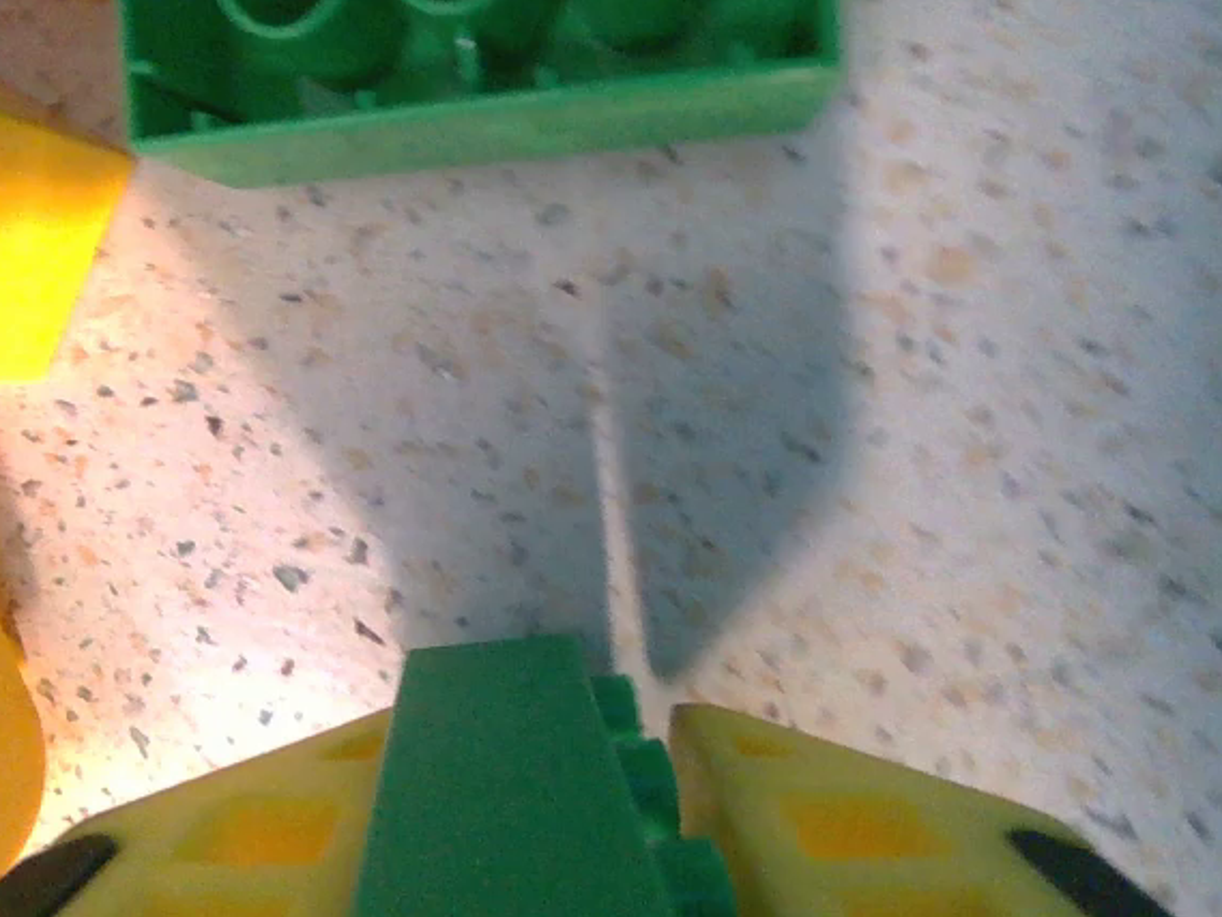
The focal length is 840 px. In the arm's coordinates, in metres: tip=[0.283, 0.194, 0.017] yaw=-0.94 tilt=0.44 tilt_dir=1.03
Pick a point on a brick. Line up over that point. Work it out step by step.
Brick: at (507, 793)
Spot straight below the gripper: (565, 722)
Gap right in the image ≈ 0.001 m
Gap up in the image ≈ 0.009 m (as if seen from straight overhead; perspective puts the point's pixel below the landing spot)
Image right, in the arm's axes = (cos(yaw), sin(yaw)) = (cos(-0.94), sin(-0.94)) = (0.590, -0.808)
Image up, in the arm's axes = (-sin(yaw), cos(yaw)) = (0.808, 0.590)
Move = gap right × image right + gap up × image up = 0.001 × (0.590, -0.808) + 0.009 × (0.808, 0.590) = (0.008, 0.005) m
Goal = tip + move = (0.283, 0.194) + (0.008, 0.005) = (0.291, 0.199) m
Length of the move = √(0.008² + 0.005²) = 0.009 m
Lined up already (within 0.02 m)? 0.009 < 0.02, so yes
